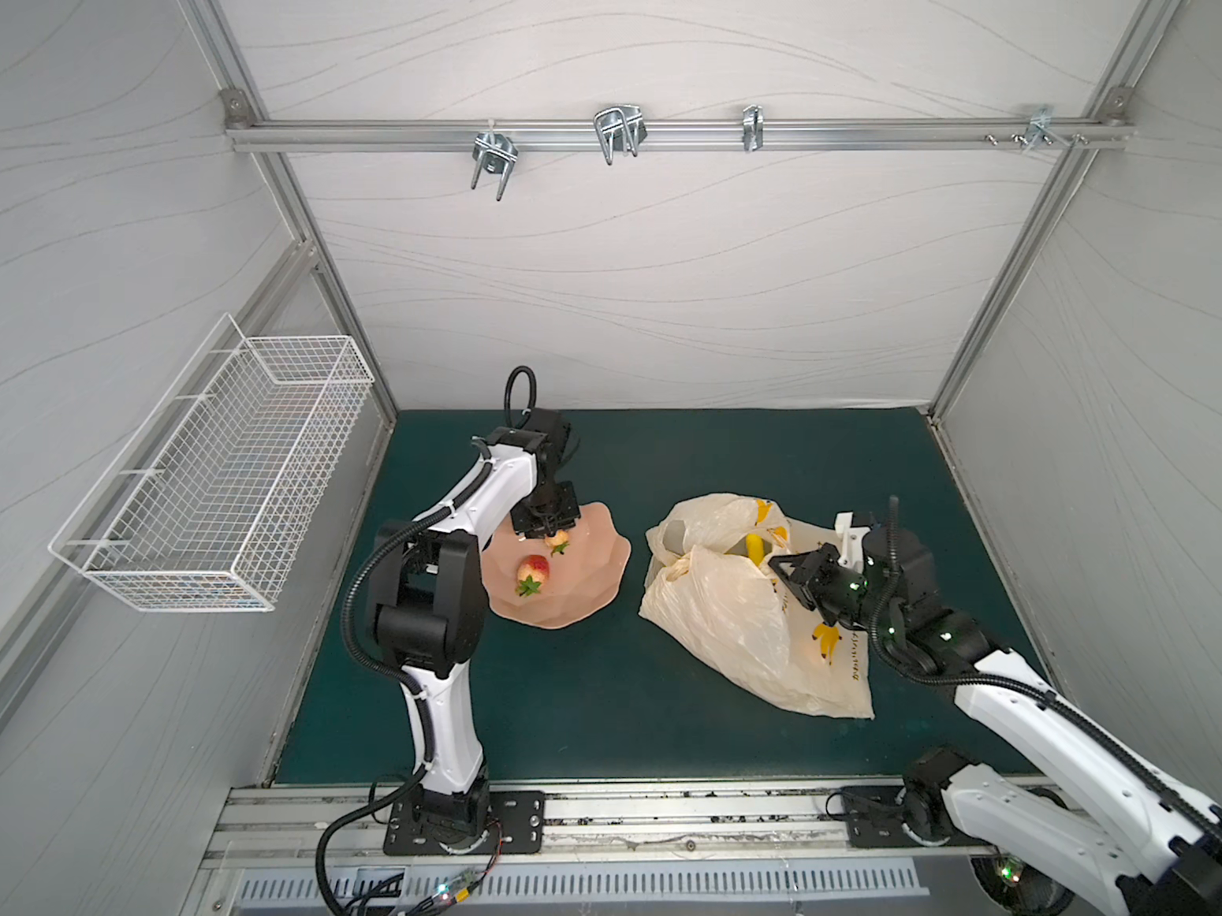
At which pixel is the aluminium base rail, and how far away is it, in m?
(784, 823), 0.766 m
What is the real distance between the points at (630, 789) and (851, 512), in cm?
48.0
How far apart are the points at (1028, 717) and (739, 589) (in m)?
0.350
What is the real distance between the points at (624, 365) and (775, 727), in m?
0.732
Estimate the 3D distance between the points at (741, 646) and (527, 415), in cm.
43.1
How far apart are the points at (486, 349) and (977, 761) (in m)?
1.034
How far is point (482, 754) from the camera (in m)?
0.672
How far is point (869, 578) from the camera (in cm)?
62.5
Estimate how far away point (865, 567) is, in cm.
62.7
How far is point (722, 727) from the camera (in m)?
0.824
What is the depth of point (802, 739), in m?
0.830
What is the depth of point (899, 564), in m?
0.586
